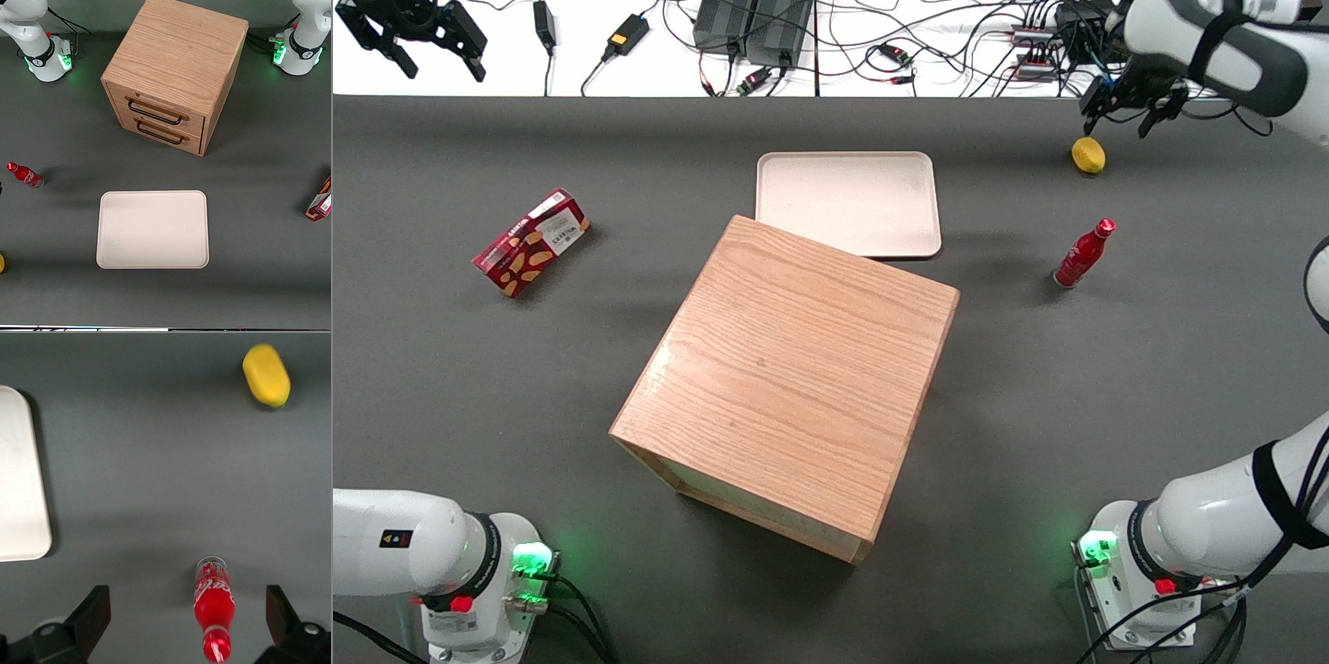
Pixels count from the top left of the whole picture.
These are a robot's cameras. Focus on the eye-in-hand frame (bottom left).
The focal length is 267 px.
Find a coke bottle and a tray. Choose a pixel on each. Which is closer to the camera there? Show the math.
Coke bottle: at (214, 609), depth ~ 29.9 cm
Tray: at (5, 471), depth ~ 41.0 cm
Compare the depths: 29.9 < 41.0
Answer: coke bottle
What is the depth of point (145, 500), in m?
0.42
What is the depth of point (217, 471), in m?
0.41
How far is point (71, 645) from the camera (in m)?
0.10
